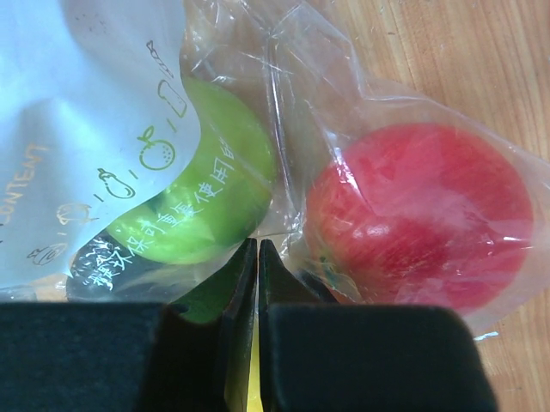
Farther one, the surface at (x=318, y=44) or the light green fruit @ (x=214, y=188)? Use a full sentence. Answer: Between the surface at (x=318, y=44) and the light green fruit @ (x=214, y=188), the object deeper in the scene is the surface at (x=318, y=44).
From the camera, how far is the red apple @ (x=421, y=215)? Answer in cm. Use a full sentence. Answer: The camera sees the red apple @ (x=421, y=215) at a depth of 11.8 centimetres.
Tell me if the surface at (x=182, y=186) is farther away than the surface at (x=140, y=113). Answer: yes
